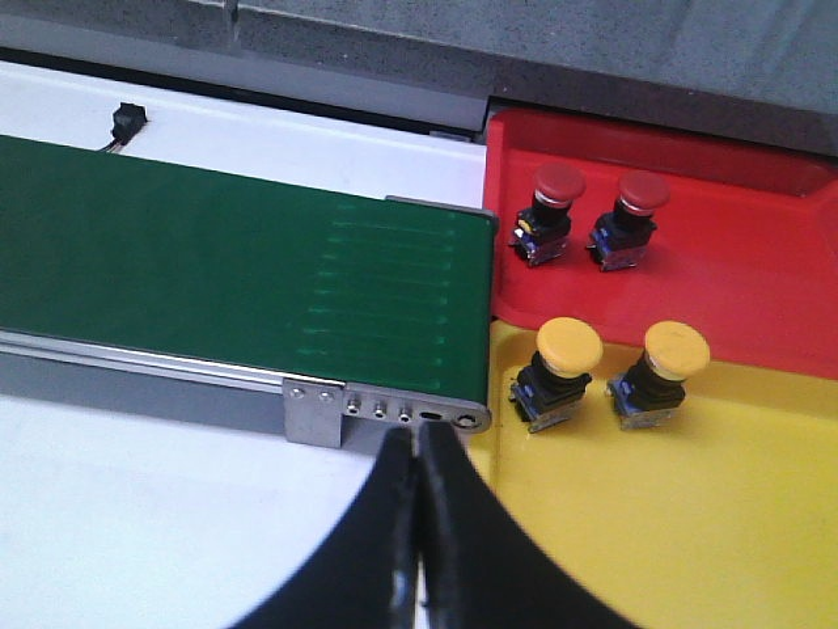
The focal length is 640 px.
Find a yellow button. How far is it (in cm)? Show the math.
Position in the image: (568, 343)
Endpoints: (556, 319), (583, 372)
Size in pixels = sqrt((583 - 556)^2 + (372 - 319)^2) = 59 px
Actual size ≈ 3.6 cm
Depth = focal length * actual size / size in pixels = 640 * 3.6 / 59 = 39.1 cm
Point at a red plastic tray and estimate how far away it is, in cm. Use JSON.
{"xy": [740, 262], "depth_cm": 53.1}
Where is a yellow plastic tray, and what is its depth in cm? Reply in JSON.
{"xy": [697, 520], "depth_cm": 38.3}
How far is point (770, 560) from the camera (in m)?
0.372
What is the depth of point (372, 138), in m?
0.592
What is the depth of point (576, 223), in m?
0.541
